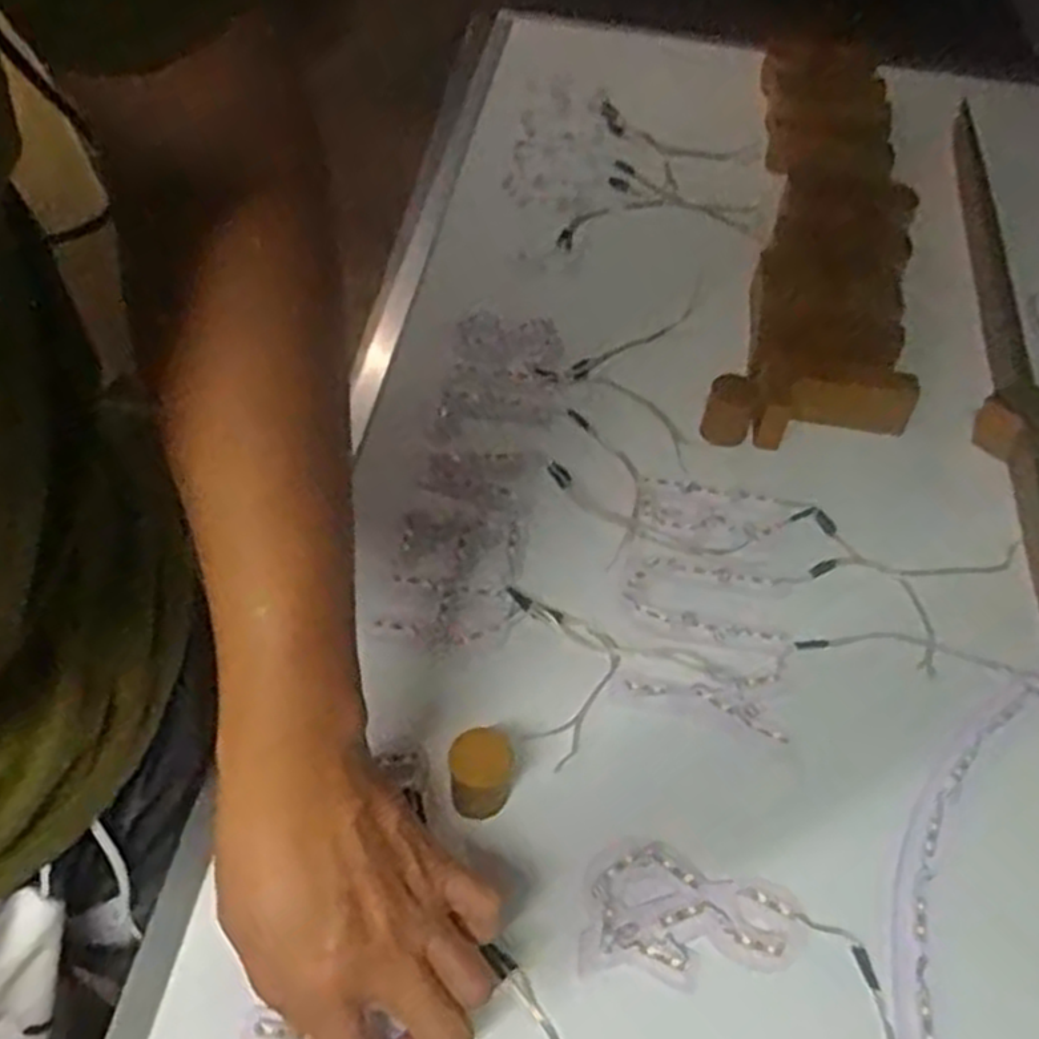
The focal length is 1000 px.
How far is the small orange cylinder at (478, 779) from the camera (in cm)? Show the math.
Edges: (482, 726), (482, 821)
Actual size ≈ 5.0 cm
Size in pixels = 821 - 726 = 95 px
Depth = focal length × actual size / size in pixels = 1000 × 5.0 / 95 = 52.6 cm
